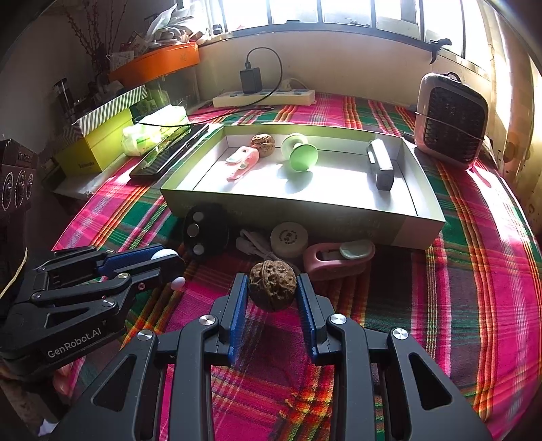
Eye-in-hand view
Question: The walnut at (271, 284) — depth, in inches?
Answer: About 4.2 in.

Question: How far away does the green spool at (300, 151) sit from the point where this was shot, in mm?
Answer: 208 mm.

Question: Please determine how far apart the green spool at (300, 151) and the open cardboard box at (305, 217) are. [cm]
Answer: It comes to 9.5 cm.

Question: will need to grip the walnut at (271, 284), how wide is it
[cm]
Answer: About 2.7 cm, judging by the image.

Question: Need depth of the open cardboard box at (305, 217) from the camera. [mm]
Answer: The depth is 149 mm.

